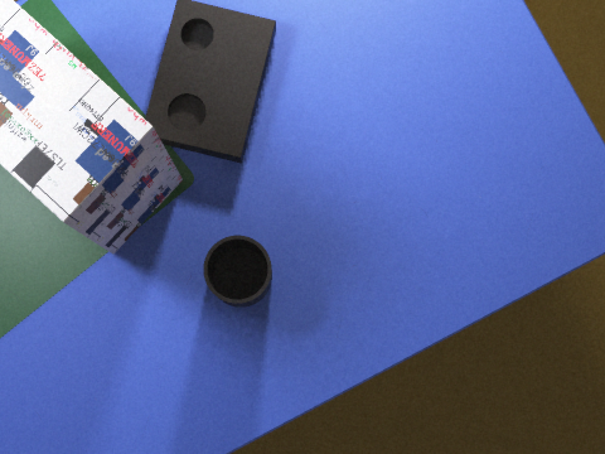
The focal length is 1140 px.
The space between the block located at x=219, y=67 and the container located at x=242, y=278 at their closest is 3.2 inches.
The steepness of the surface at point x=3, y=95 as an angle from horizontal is 0°.
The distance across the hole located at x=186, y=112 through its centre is 1.5 inches.
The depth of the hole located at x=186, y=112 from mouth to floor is 0.5 inches.
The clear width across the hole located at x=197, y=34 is 1.3 inches.
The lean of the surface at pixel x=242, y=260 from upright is 90°.
